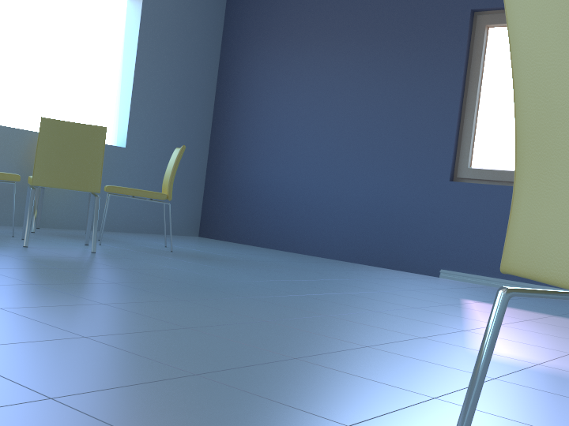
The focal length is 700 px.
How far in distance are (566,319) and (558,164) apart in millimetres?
2979

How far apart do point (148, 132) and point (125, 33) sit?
856 millimetres

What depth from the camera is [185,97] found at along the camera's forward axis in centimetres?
635

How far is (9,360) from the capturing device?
143cm

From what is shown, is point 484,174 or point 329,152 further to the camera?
point 329,152

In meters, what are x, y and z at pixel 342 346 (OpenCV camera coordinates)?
(0.17, 0.38, 2.01)

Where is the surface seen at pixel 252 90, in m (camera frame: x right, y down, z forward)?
(-0.29, -1.11, 6.37)

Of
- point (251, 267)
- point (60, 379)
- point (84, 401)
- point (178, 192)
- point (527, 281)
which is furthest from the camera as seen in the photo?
point (178, 192)

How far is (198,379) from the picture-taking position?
1454mm

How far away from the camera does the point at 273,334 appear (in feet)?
6.77

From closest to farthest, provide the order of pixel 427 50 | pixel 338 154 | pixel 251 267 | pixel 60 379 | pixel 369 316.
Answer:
pixel 60 379, pixel 369 316, pixel 251 267, pixel 427 50, pixel 338 154

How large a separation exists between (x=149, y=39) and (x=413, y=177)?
2.53 meters

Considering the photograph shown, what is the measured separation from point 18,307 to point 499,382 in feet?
4.42

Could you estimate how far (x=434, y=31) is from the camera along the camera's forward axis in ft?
17.4

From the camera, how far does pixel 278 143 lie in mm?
6137

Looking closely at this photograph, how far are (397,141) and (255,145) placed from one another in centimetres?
143

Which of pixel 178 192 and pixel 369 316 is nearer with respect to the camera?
pixel 369 316

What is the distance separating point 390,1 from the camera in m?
5.55

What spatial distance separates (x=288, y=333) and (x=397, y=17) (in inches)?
156

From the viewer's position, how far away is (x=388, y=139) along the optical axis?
5.47 meters

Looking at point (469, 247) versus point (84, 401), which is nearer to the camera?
point (84, 401)

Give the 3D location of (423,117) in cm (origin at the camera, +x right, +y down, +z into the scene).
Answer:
(105, -72, 529)

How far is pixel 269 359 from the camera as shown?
1727 mm
